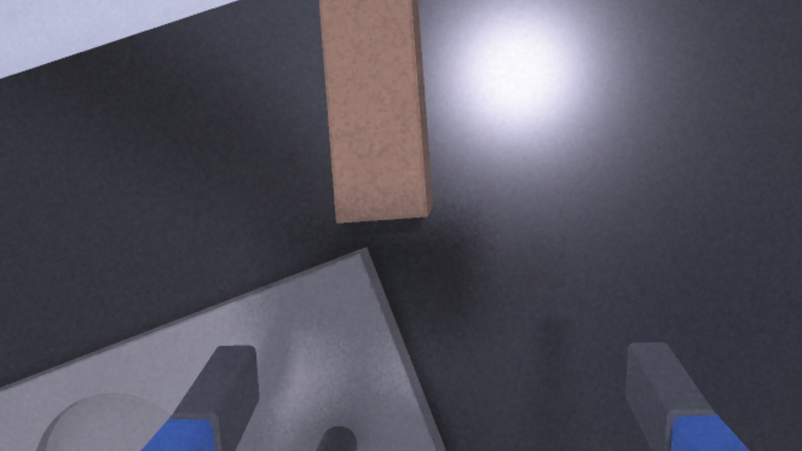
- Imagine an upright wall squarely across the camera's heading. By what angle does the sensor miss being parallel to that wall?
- About 83 degrees
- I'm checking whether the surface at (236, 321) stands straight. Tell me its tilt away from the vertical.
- About 90 degrees
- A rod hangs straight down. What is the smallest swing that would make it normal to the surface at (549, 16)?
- About 0 degrees
